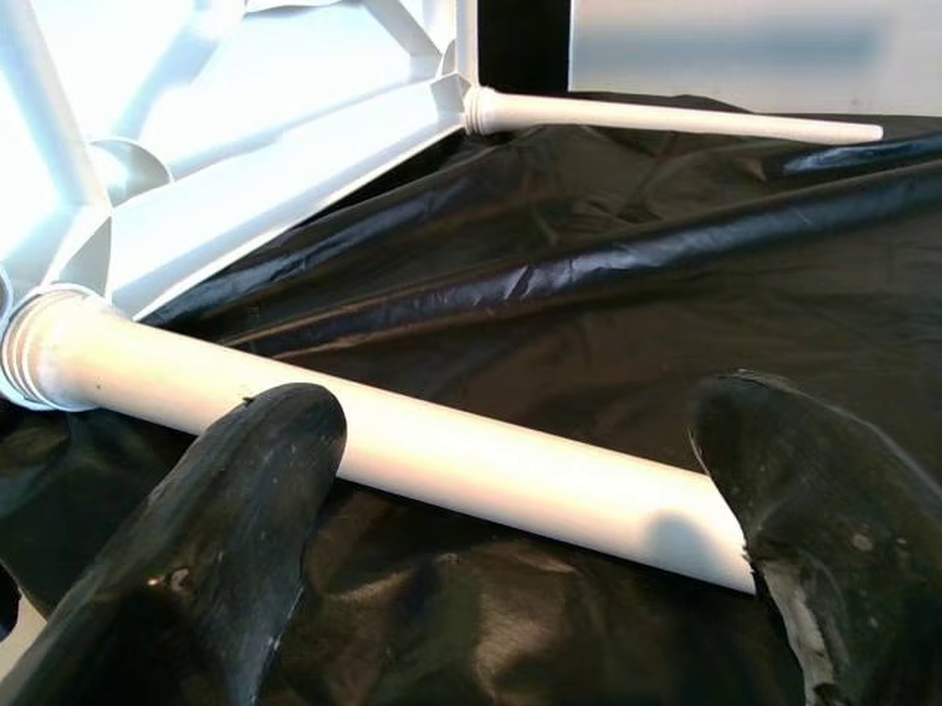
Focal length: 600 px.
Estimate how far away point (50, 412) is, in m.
0.233
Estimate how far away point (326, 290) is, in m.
0.315
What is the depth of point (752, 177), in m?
0.438
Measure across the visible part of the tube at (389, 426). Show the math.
Real size ≈ 2.9 cm
Opposite edges: (372, 485), (399, 395)
Apparent size = √((399 - 372)² + (485 - 395)²) = 94 px
